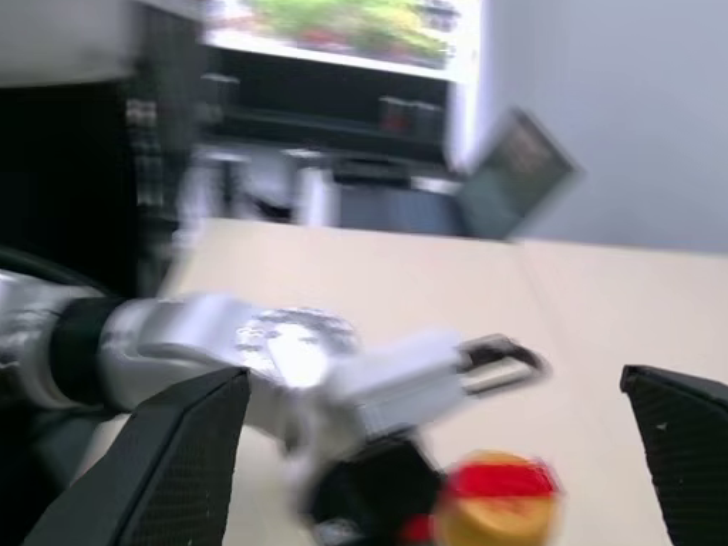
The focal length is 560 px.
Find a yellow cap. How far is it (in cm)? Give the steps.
Pixel: (494, 515)
Opposite edges: (443, 496), (547, 533)
Apparent size = sqrt((547 - 443)^2 + (533 - 496)^2) = 110 px
Physical size: about 2.9 cm
Depth = focal length * physical size / apparent size = 560 * 2.9 / 110 = 14.8 cm
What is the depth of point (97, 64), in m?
0.598
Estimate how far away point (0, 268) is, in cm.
32.3
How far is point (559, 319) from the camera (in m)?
0.581
